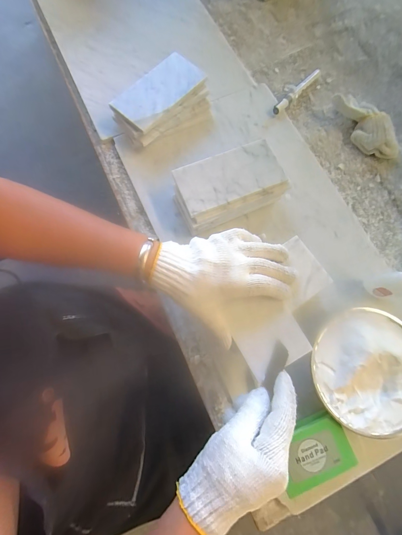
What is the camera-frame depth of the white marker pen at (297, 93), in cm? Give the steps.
Opposite edges: (273, 114), (320, 70)
Actual size parallel to the image plane ≈ 11.6 cm
Size in the image = √((320 − 273)² + (114 − 70)²) = 64 px
Focal length ≈ 260 px
Distance from the camera = focal length × actual size / size in the image = 260 × 11.6 / 64 = 47.1 cm
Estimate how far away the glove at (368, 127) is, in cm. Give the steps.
Opposite edges: (335, 95), (395, 159)
Actual size parallel to the image plane ≈ 15.0 cm
Size in the image = √((395 − 335)² + (159 − 95)²) = 88 px
Distance from the camera = focal length × actual size / size in the image = 260 × 15.0 / 88 = 44.3 cm
